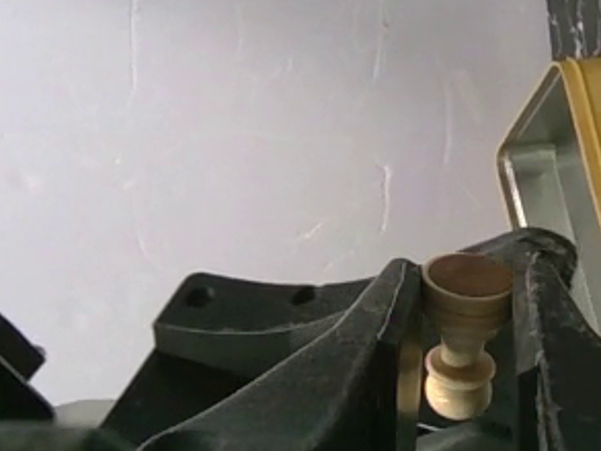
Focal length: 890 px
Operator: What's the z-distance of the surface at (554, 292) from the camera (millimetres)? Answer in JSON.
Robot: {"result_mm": 120}
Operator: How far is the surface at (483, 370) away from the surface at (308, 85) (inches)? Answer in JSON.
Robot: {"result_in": 23.9}
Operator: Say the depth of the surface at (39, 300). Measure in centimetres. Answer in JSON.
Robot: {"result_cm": 73.6}
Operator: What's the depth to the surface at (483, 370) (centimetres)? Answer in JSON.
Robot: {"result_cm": 14.5}
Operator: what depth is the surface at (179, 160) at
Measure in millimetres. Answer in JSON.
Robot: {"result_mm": 735}
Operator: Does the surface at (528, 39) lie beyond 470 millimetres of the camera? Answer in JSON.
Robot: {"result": true}
